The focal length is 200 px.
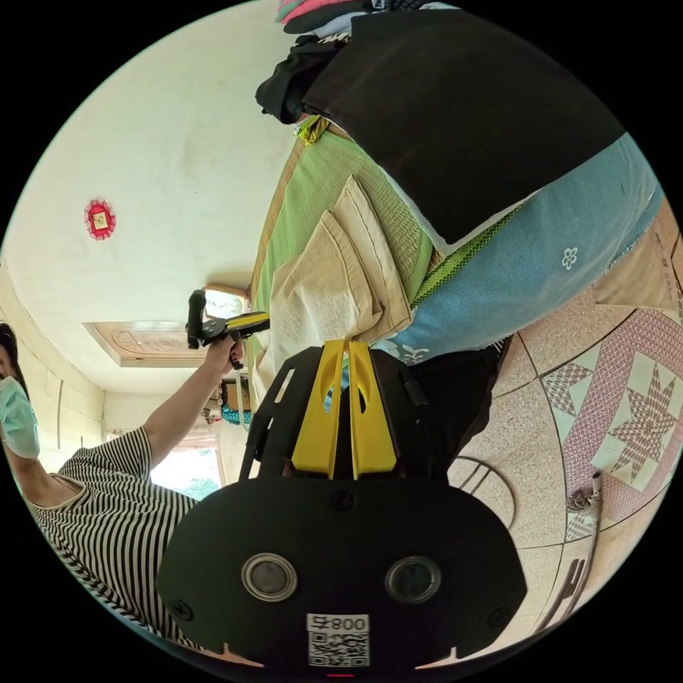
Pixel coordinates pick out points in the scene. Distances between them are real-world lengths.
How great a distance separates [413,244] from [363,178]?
151 millimetres

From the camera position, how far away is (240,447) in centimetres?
249.8

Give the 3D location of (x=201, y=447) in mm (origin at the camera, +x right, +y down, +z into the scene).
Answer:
(-2002, 1391, 2196)

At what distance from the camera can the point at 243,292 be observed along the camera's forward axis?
119.7cm

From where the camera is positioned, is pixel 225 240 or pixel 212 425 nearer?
pixel 225 240

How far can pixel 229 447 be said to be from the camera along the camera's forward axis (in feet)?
7.943

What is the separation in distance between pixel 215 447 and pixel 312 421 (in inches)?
125.07

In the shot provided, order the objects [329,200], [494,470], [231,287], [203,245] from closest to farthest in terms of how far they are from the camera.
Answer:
[329,200]
[494,470]
[203,245]
[231,287]

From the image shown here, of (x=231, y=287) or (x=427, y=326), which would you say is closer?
(x=427, y=326)

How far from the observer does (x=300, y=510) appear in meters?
0.042

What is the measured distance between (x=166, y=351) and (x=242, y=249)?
1562mm

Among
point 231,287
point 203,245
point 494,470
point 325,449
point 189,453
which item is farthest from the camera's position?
point 189,453

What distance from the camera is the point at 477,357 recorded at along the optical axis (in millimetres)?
339

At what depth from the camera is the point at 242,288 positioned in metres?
1.248

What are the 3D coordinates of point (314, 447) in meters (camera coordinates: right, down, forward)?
(-0.010, 0.034, 0.064)

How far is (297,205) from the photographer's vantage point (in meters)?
0.447

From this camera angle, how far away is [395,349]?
0.679ft

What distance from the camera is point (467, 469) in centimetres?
54.2

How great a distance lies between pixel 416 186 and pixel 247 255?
1.252 m

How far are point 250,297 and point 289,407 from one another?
131.0cm

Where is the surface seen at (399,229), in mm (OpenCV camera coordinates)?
(49, -105, 152)

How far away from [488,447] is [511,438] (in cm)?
8.8

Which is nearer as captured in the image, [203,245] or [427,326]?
[427,326]
